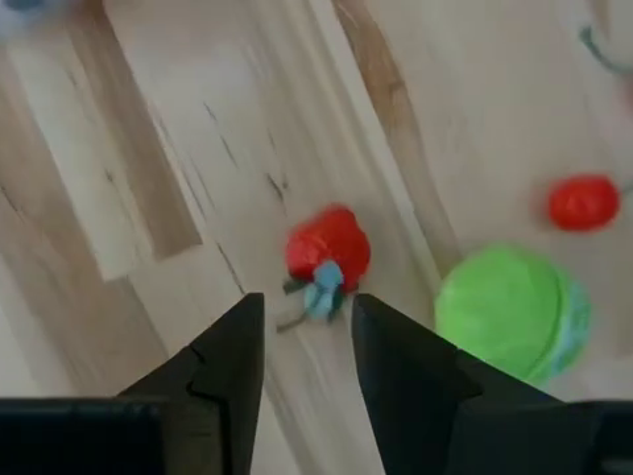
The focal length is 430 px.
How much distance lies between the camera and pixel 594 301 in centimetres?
19.9

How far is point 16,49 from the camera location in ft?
0.530

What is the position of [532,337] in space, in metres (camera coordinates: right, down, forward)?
(0.073, 0.034, 0.151)

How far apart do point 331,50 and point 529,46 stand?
0.281ft

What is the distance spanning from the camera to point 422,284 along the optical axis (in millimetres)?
188

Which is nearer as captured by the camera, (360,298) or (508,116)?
(360,298)

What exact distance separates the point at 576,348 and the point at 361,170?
0.333 feet

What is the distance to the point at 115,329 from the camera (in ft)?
0.561

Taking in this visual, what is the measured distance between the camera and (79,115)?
0.166 meters

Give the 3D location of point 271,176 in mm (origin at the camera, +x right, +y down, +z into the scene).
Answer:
(-19, -25, 177)

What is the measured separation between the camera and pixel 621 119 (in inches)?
7.79

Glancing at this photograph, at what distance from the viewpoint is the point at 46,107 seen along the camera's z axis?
0.164 meters

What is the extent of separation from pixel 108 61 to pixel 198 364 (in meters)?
0.151

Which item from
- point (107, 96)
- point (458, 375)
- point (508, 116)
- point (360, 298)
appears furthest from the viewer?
point (508, 116)

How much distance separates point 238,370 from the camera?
0.066 m

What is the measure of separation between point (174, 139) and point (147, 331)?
8.1 cm

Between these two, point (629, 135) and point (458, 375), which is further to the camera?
point (629, 135)

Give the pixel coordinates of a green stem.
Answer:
(294,284)
